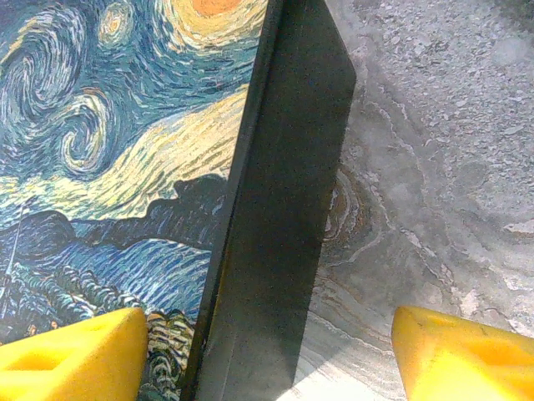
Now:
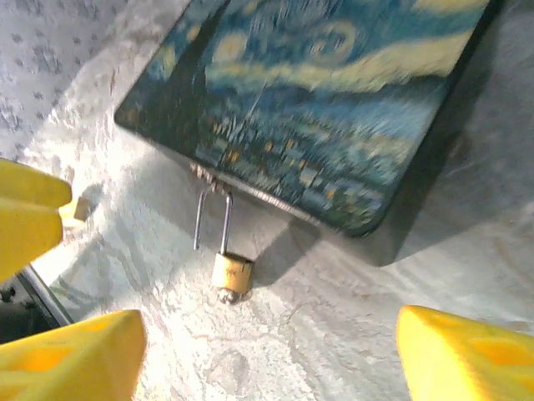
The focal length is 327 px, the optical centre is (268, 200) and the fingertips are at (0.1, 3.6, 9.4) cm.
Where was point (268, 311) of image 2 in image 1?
out of view
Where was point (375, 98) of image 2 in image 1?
[141, 231]
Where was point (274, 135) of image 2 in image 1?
[37, 306]
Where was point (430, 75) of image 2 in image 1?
[205, 178]
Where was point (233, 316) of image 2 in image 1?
out of view
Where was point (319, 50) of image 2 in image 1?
[70, 147]
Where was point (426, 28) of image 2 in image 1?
[189, 85]
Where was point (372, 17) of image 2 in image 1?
[120, 77]
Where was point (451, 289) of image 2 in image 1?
out of view
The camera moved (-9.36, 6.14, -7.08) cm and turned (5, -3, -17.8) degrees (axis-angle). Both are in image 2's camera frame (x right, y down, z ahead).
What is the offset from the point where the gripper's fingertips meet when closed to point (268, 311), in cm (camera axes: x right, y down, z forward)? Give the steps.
In image 1: out of view, so can't triangulate
Depth by eye ≈ 24.7 cm
Right of the camera = (x − centre x) × depth / focal length = (268 − 268) × 24.7 / 327 = 0.0 cm
Down from the camera = (y − centre y) × depth / focal length = (311 − 200) × 24.7 / 327 = 8.4 cm
Offset = (right, down, depth) − fingertips = (0.0, 8.4, 24.7) − (0.1, 3.6, 9.4) = (-0.1, 4.8, 15.3) cm
If I closed now, would that point be between the fingertips? no
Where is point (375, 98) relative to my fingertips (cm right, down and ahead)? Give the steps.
In image 1: (141, 231)
Lens distortion: small
With the camera's turn undone = (141, 231) rotated by (-5, 3, 17.8) degrees = (152, 221)
Disparity in x = 152 − 375 = -223 px
Pixels from centre = 152 − 268 = -116 px
Depth = (focal length × move right − pixels from centre × move ahead) / disparity = (327 × (-9.36) − (-116) × (-7.08)) / (-223) = (-3060.72 − 821.28) / (-223) = -3882 / (-223) = 17.4 cm
Right of the camera = (x − centre x) × depth / focal length = (375 − 268) × 17.4 / 327 = 5.7 cm
Down from the camera = (y − centre y) × depth / focal length = (98 − 200) × 17.4 / 327 = -5.4 cm
Offset = (right, down, depth) − fingertips = (5.7, -5.4, 17.4) − (0.1, 3.6, 9.4) = (5.6, -9.0, 8.0) cm
If I closed now, would that point be between the fingertips? no
